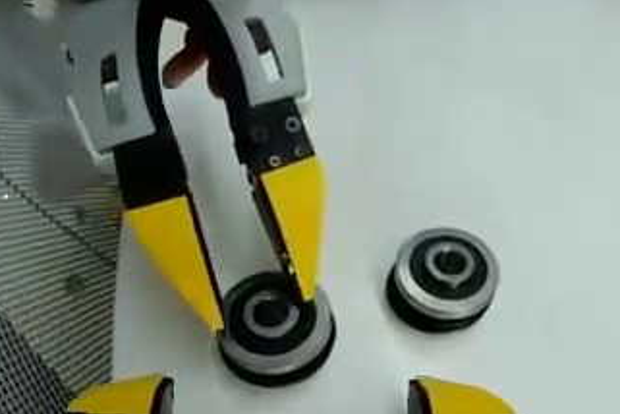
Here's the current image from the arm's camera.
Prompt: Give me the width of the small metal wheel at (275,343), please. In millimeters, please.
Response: 38 mm

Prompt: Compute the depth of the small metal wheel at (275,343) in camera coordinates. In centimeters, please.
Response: 13.0 cm

